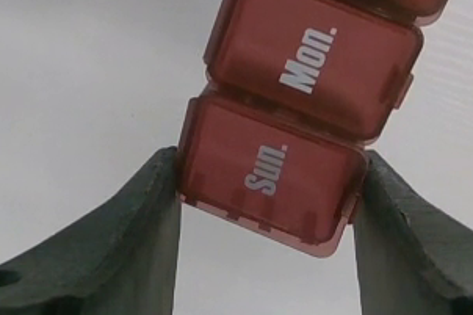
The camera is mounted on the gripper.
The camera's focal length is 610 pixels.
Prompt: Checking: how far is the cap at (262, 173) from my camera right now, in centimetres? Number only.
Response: 13.0

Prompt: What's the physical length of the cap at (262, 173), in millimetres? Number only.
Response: 39

